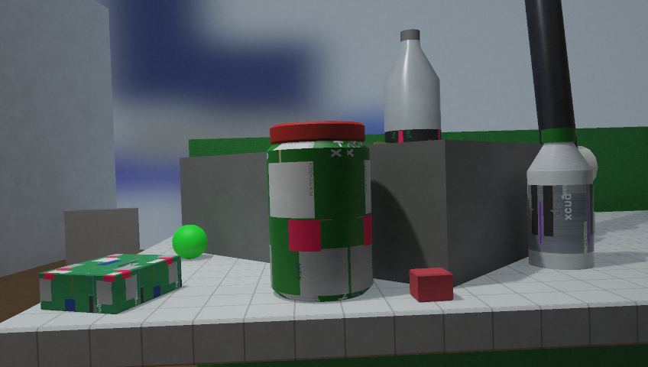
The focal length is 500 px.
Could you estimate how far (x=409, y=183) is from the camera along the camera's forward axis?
0.42 metres

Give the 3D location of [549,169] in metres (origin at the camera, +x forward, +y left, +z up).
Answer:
(0.466, -0.209, 0.013)

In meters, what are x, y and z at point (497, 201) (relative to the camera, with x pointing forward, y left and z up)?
(0.474, -0.163, -0.017)

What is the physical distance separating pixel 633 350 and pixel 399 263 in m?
0.89

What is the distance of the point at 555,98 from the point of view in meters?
0.67

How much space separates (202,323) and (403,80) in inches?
20.59

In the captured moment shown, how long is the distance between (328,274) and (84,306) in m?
0.18

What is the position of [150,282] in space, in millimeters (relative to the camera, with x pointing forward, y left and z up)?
(397, 137, -78)

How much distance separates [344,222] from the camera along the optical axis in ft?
1.23

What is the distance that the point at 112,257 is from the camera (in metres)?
0.44

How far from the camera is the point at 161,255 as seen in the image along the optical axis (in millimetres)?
439

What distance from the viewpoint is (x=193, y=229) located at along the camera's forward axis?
574mm

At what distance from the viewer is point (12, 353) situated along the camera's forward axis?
1.089 feet

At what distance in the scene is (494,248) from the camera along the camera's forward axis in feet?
1.54

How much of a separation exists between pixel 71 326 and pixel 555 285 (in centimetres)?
36.2

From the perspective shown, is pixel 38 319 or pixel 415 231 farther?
pixel 415 231

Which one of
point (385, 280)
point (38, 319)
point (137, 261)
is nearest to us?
point (38, 319)

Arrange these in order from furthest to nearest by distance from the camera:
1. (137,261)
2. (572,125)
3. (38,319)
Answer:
1. (572,125)
2. (137,261)
3. (38,319)

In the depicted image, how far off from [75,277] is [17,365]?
6.6cm

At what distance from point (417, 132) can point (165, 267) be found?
45.3 cm

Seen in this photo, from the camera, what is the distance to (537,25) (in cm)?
68.8

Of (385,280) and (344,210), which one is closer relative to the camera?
(344,210)
